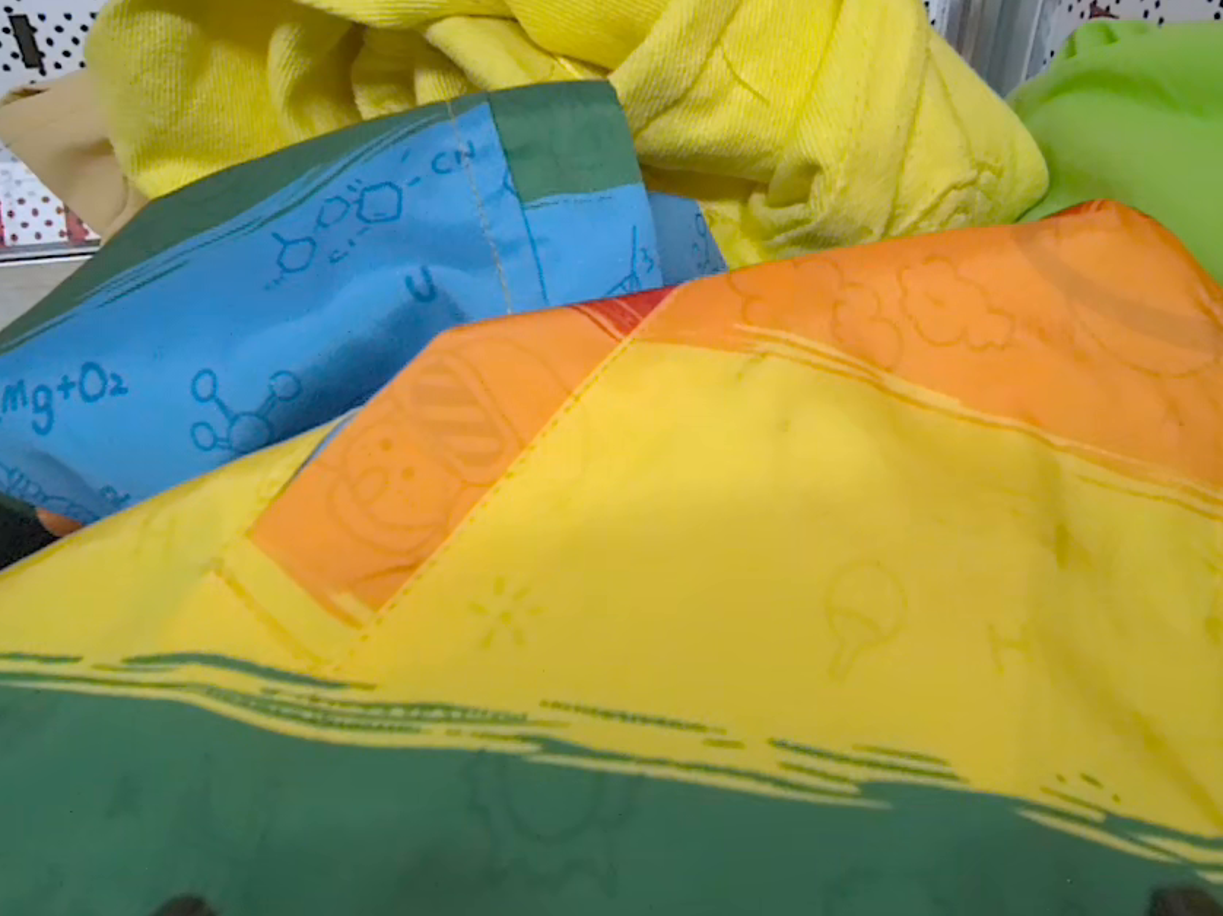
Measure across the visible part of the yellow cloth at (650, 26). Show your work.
Physical size ≈ 19.7 cm
Opposite edges: (110, 1), (942, 41)
Apparent size = sqrt((942 - 110)^2 + (41 - 1)^2) = 833 px
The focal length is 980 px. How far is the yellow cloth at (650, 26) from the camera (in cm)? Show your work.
Distance from the camera = focal length * physical size / apparent size = 980 * 19.7 / 833 = 23.2 cm
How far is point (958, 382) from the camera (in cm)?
16.5
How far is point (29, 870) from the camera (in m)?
0.124
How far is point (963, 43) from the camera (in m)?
0.483
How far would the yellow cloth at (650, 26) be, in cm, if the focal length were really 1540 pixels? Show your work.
Distance from the camera = focal length * physical size / apparent size = 1540 * 19.7 / 833 = 36.4 cm
